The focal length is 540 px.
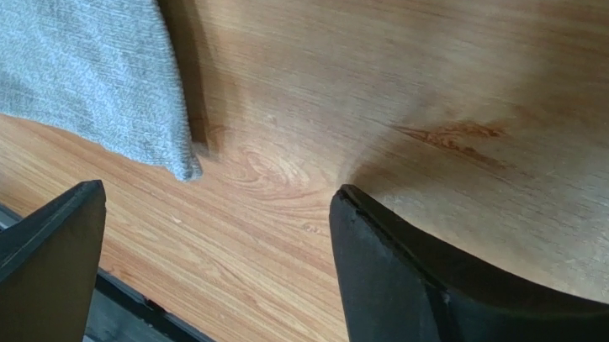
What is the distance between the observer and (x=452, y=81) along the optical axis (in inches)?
4.53

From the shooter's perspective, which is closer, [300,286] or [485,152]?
[485,152]

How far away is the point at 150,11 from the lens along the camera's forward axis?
0.449ft

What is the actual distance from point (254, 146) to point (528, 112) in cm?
7.9

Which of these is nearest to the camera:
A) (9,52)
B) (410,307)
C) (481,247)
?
(410,307)

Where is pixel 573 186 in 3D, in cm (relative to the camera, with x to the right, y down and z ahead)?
(5.3, 0.3, 11.9)

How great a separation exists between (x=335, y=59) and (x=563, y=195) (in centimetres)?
5.5

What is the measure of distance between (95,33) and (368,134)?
0.282ft

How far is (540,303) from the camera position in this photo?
0.072 m

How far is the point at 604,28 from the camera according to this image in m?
0.094

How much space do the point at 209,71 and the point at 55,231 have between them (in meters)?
0.067

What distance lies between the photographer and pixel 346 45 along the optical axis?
0.122 meters

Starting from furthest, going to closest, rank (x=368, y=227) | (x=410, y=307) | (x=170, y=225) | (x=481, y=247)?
1. (x=170, y=225)
2. (x=481, y=247)
3. (x=368, y=227)
4. (x=410, y=307)

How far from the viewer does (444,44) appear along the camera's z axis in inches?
4.32

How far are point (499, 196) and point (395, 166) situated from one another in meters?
0.024

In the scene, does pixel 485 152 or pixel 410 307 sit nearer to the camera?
pixel 410 307

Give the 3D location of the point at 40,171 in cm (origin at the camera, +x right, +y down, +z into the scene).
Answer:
(-14.6, 0.1, 28.2)

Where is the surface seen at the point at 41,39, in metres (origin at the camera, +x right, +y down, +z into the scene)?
(-0.091, -0.045, 0.173)

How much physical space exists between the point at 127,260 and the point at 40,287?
21.4 cm

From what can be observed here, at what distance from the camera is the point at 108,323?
407mm

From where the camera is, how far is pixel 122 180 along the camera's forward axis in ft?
0.759

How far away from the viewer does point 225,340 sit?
29.5cm

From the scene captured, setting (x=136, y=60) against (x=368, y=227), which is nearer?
(x=368, y=227)
